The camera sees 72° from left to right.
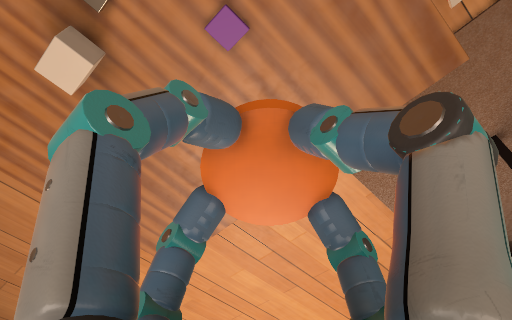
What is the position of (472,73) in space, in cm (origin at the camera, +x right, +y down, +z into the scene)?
(84.6, -33.8, 137.3)

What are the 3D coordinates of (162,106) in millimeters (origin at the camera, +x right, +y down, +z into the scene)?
(-22, -13, 83)

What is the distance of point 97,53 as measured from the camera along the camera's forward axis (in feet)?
1.734

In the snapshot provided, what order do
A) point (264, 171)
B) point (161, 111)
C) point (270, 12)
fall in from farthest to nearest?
point (270, 12), point (264, 171), point (161, 111)

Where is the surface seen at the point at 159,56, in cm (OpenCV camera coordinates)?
(-15.7, -16.9, 57.3)

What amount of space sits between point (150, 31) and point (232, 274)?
1953 millimetres

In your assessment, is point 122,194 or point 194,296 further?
point 194,296

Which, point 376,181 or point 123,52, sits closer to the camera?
point 123,52

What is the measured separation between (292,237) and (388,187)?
61.1 centimetres

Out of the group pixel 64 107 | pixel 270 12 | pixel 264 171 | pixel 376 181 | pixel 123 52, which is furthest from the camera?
pixel 376 181

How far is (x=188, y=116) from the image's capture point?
91 millimetres

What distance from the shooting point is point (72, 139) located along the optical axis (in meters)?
0.061

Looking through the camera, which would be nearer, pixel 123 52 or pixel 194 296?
pixel 123 52

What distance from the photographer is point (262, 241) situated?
2053 millimetres

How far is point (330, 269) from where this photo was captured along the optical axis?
86.46 inches

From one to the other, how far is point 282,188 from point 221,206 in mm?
24

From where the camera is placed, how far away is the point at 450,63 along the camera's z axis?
1.851 ft

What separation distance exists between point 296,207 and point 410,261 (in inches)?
3.25

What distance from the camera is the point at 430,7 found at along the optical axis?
51.4 centimetres

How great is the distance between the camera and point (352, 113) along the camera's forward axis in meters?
0.088

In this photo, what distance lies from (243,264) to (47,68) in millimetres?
1870

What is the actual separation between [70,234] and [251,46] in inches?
21.37

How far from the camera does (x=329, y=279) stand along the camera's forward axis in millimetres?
2261
